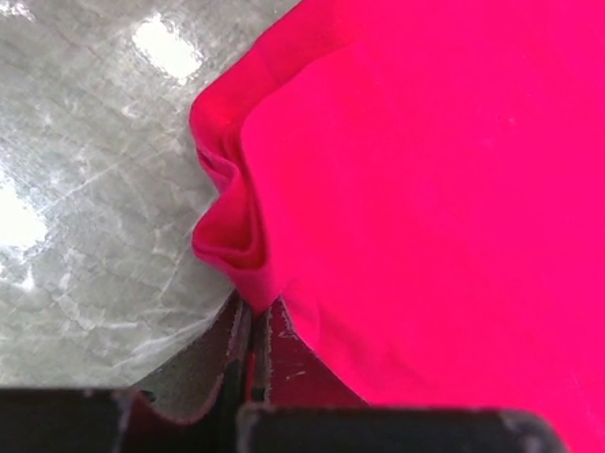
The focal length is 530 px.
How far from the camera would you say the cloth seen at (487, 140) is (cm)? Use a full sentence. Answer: The z-distance from the camera to the cloth seen at (487, 140) is 22.1 centimetres.
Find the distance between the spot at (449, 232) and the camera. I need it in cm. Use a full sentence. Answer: Measured from the camera, the spot at (449, 232) is 22.3 centimetres away.
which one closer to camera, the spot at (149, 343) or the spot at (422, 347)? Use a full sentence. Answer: Of the spot at (149, 343) and the spot at (422, 347), the one in front from the camera's view is the spot at (149, 343).
